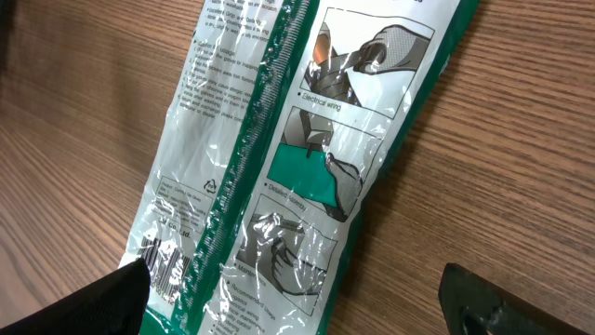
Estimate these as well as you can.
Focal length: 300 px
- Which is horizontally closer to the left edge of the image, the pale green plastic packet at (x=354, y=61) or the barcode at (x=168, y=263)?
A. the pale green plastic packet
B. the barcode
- B.
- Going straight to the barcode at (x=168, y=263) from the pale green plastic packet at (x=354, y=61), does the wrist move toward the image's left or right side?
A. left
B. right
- A.
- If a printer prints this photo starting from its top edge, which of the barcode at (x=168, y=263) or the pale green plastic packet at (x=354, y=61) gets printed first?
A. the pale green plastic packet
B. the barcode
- A.
